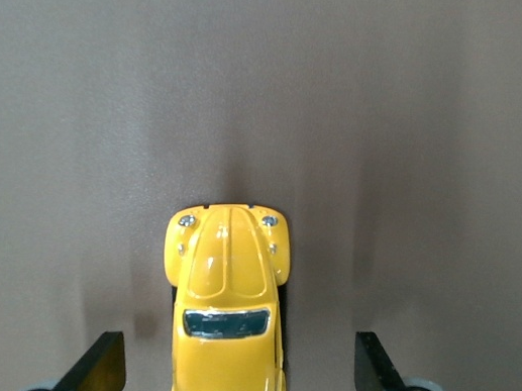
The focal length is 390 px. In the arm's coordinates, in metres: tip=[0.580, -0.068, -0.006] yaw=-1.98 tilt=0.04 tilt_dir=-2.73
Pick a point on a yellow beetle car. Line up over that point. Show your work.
Yellow beetle car: pixel (229, 324)
Where the gripper would land: (241, 340)
Error right in the picture ≈ -0.003 m
Error up in the picture ≈ 0.019 m
Picture right, in the arm's axes = (cos(yaw), sin(yaw)) = (cos(-1.98), sin(-1.98)) = (-0.398, -0.917)
Picture up, in the arm's axes = (-sin(yaw), cos(yaw)) = (0.917, -0.398)
Move = error right · picture right + error up · picture up = -0.003 · (-0.398, -0.917) + 0.019 · (0.917, -0.398) = (0.019, -0.005) m
Target = tip + move = (0.580, -0.068) + (0.019, -0.005) = (0.599, -0.073) m
Distance to move = √(0.019² + (-0.005)²) = 0.01965 m
Lined up to begin with (within 0.02 m)? 0.01965 < 0.02, so yes
